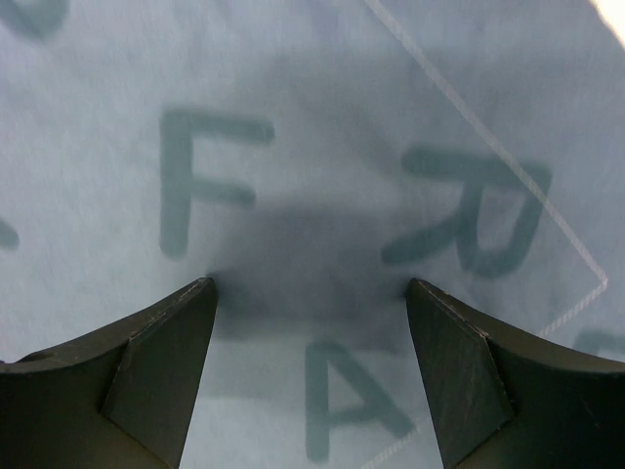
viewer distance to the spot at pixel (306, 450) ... 16.9 cm.
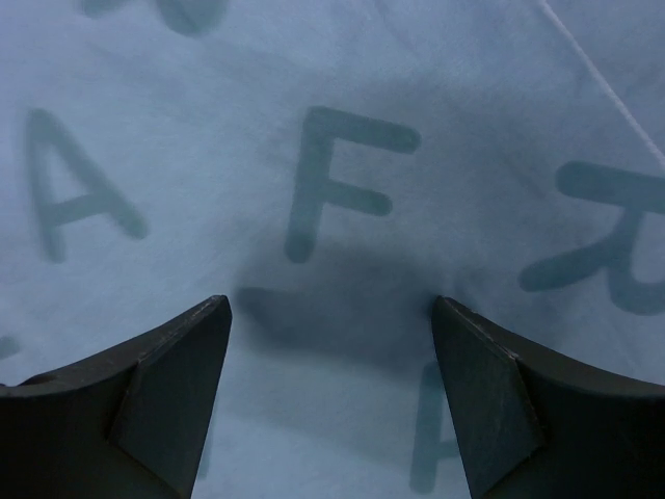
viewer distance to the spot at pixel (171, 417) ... 9.7 cm.
